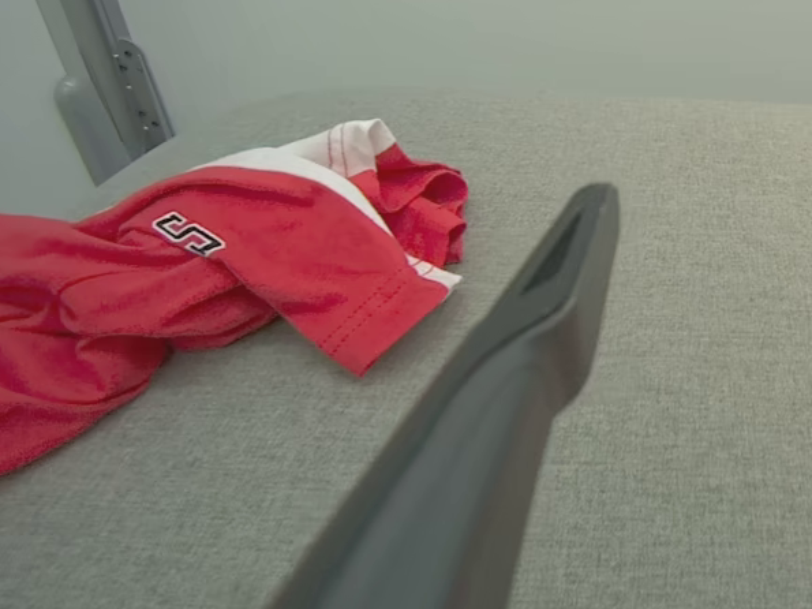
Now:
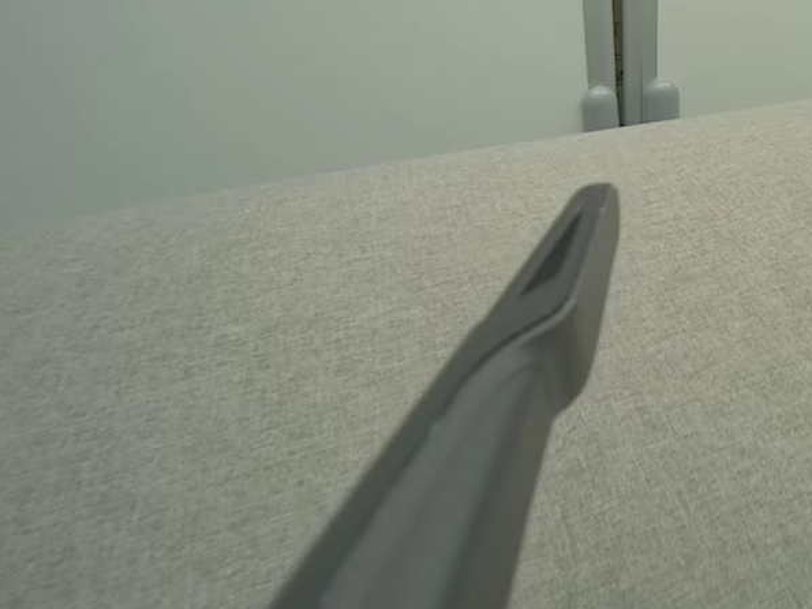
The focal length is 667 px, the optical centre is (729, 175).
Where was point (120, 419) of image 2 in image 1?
[736, 206]
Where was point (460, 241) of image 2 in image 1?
out of view
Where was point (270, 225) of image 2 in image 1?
[773, 128]
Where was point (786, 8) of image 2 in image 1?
out of view
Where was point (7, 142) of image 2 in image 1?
[524, 40]
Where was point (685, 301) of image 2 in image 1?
out of view
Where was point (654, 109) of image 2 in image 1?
out of view
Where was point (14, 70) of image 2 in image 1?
out of view
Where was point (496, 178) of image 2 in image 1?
out of view
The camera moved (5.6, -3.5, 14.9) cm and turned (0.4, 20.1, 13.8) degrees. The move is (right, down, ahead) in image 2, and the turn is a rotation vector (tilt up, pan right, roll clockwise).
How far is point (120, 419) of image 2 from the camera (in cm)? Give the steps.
Same point in image 1: (736, 206)
Lens distortion: too large to triangulate
Depth by eye ≈ 17.2 cm
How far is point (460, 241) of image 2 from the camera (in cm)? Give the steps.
Same point in image 1: out of view, so can't triangulate
Depth by eye ≈ 25.2 cm
